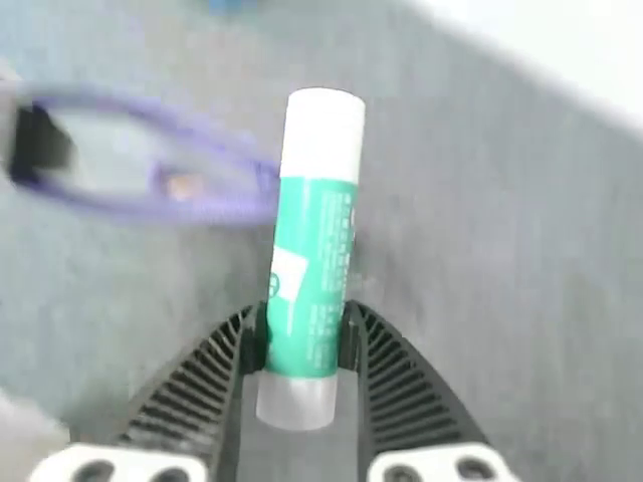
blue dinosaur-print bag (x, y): Not in this picture.
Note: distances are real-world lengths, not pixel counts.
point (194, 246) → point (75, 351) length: 112 mm.
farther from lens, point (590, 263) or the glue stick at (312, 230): Point (590, 263).
